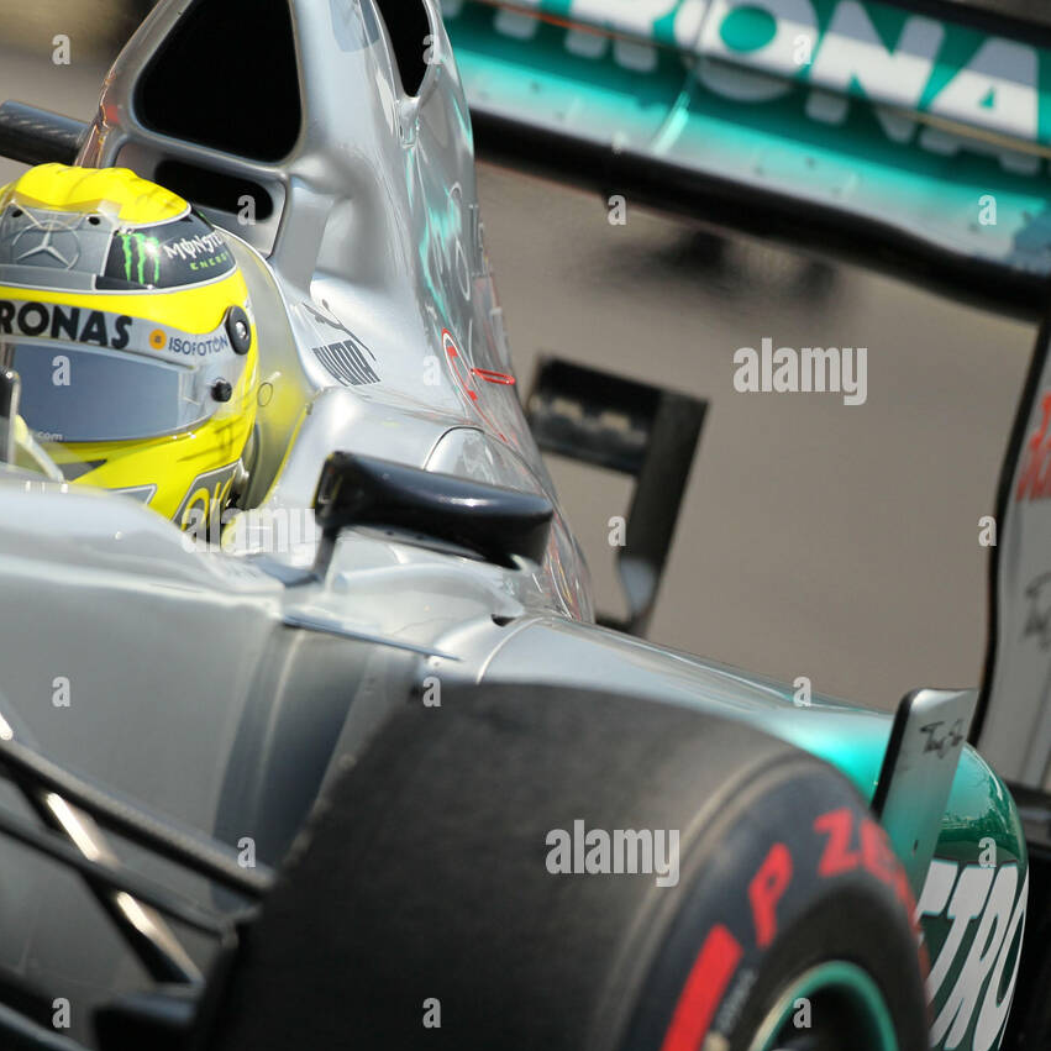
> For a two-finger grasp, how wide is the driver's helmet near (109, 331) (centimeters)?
21 cm
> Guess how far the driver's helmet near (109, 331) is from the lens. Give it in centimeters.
219 cm
